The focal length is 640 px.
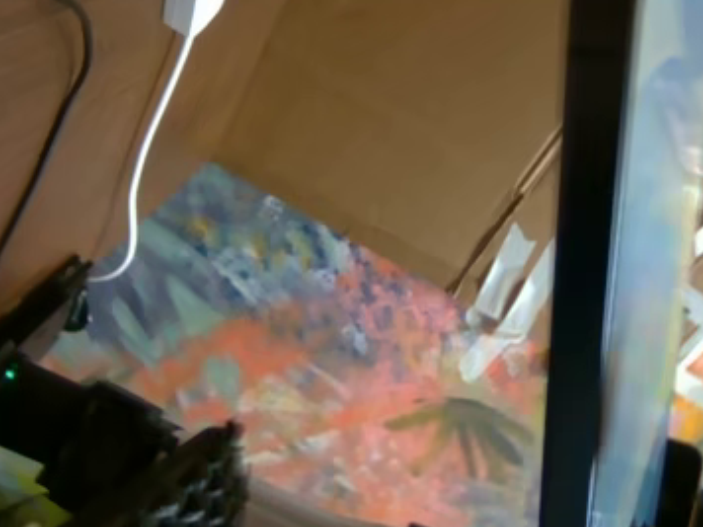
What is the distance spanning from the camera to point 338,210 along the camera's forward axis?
1055 millimetres

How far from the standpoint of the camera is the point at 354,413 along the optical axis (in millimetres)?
1307

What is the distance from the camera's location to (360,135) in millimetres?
983

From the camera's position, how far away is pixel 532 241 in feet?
3.375

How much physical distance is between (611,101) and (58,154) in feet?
1.604

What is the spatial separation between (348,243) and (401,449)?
0.485 m

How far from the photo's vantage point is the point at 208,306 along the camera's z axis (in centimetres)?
121.8

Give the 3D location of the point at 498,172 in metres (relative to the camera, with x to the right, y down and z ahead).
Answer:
(0.231, -0.142, 0.975)

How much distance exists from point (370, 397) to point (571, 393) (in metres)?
1.222

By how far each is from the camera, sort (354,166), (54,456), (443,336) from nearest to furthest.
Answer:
(54,456) < (354,166) < (443,336)

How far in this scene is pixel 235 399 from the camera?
4.343 feet

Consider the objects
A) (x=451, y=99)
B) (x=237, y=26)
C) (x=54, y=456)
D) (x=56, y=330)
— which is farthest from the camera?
(x=451, y=99)

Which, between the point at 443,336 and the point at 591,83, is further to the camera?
the point at 443,336

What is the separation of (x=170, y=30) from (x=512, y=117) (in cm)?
53.7

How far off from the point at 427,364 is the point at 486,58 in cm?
58.7

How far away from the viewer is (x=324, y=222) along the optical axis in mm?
1070

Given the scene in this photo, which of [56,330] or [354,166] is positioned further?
[354,166]

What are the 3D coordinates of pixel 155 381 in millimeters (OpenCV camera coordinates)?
(-369, 227, 1333)

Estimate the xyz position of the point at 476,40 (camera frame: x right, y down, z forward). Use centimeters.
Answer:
(17.7, -31.6, 87.8)

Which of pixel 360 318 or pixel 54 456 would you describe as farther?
pixel 360 318

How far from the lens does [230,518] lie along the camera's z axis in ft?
0.334

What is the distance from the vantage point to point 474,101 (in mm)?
924

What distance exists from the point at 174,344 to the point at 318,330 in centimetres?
27.2
